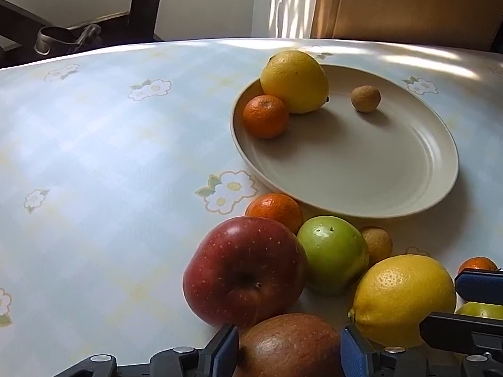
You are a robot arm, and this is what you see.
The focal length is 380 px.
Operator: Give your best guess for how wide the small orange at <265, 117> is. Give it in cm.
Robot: Roughly 3.8 cm.
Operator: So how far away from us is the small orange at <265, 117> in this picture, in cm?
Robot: Roughly 29.2 cm.
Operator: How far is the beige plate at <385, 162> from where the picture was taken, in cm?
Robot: Roughly 31.6 cm.
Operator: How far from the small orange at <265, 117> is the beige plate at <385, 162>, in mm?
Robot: Roughly 110 mm.
